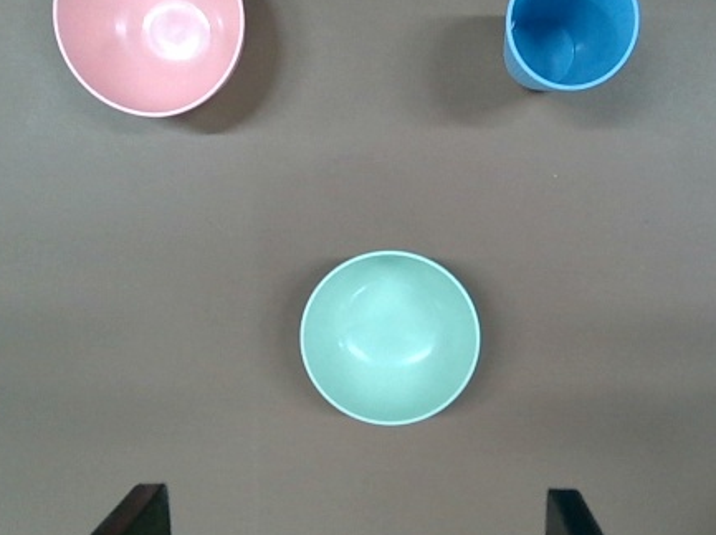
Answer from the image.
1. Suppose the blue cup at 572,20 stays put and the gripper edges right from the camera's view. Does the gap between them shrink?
yes
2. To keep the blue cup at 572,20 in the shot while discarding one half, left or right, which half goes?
left
